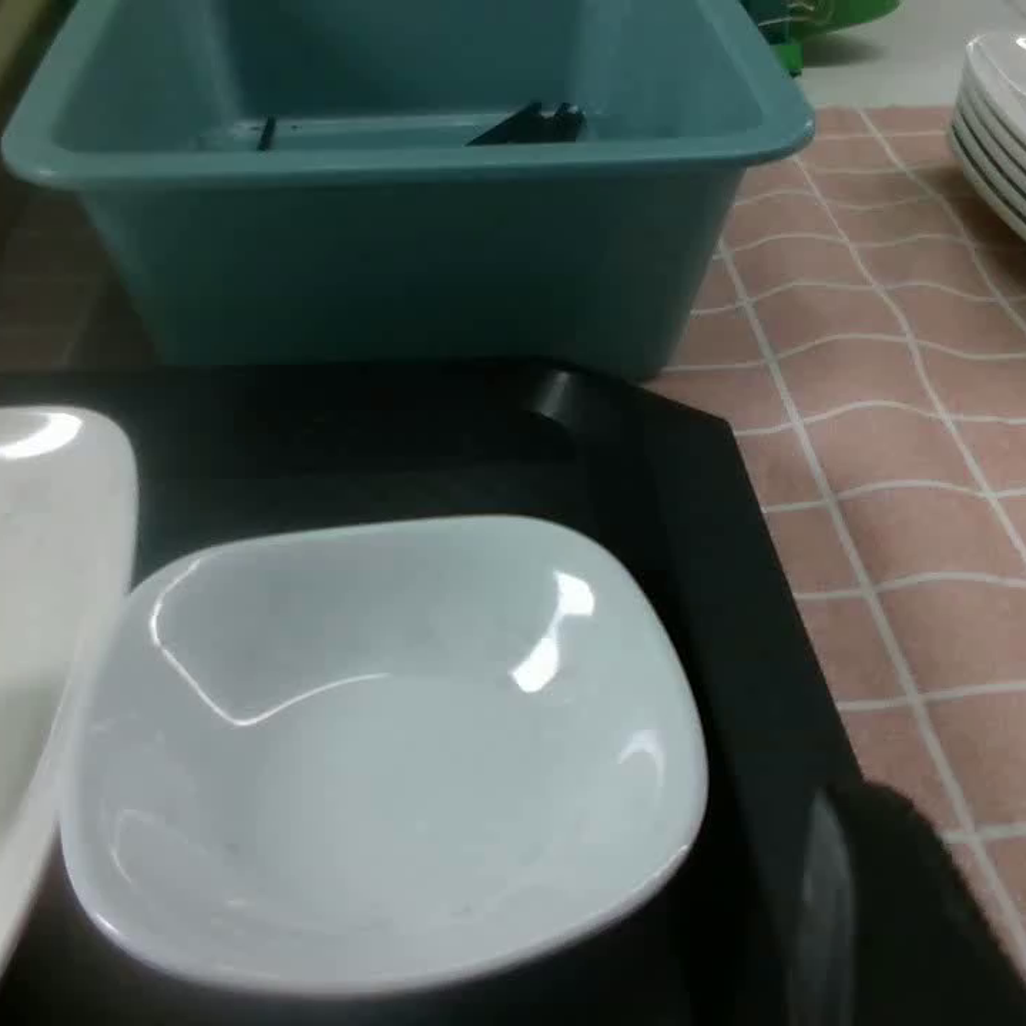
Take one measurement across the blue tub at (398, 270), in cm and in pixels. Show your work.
Actual span ≈ 18.7 cm
Edge pixels: (54, 190), (736, 190)
Span in pixels = 736 - 54 = 682 px
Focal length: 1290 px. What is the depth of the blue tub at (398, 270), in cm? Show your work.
Depth = focal length * actual span / span in pixels = 1290 * 18.7 / 682 = 35.4 cm
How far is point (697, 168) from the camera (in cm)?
35.4
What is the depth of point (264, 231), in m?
0.367
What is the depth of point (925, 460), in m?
0.399
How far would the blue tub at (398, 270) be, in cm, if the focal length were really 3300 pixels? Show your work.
Depth = focal length * actual span / span in pixels = 3300 * 18.7 / 682 = 90.5 cm
